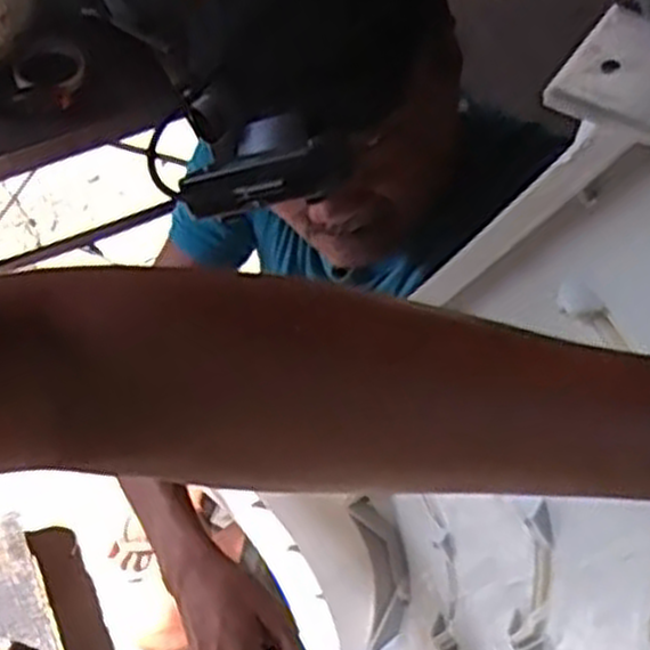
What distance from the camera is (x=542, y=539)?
64.7 centimetres

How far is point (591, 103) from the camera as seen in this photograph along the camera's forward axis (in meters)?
0.441

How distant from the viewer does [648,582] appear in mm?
562

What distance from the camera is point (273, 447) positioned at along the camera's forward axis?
0.277 m

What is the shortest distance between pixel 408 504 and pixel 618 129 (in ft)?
1.429

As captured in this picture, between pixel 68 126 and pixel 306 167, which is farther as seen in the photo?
pixel 68 126

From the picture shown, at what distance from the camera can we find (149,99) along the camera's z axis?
110.5 centimetres

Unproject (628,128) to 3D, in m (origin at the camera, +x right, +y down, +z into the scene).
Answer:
(0.133, -0.088, 0.450)

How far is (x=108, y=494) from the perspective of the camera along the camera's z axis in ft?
4.743

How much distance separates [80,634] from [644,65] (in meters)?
1.247

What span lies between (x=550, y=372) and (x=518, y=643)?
44.8 cm

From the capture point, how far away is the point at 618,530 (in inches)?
22.92

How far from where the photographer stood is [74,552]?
4.728 ft

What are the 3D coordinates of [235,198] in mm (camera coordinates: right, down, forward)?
(-56, -75, 544)

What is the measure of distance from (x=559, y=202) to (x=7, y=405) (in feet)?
1.133

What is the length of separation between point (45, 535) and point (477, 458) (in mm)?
1292

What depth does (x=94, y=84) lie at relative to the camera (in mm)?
1096

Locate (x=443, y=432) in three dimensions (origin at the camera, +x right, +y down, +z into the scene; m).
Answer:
(0.033, 0.032, 0.279)

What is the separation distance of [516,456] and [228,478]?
8.7 centimetres
